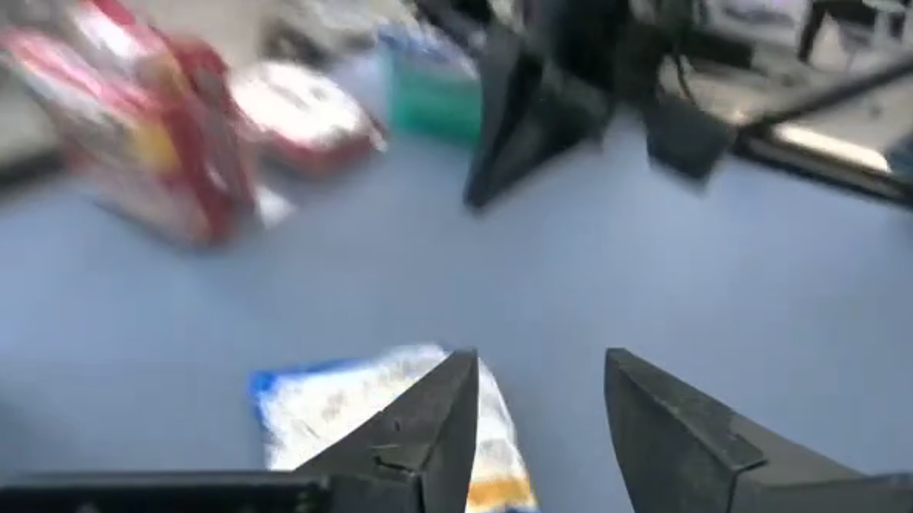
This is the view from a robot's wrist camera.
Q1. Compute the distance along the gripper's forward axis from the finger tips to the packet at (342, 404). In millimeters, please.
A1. 117 mm

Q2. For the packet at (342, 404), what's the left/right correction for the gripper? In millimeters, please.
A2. Left by 88 mm

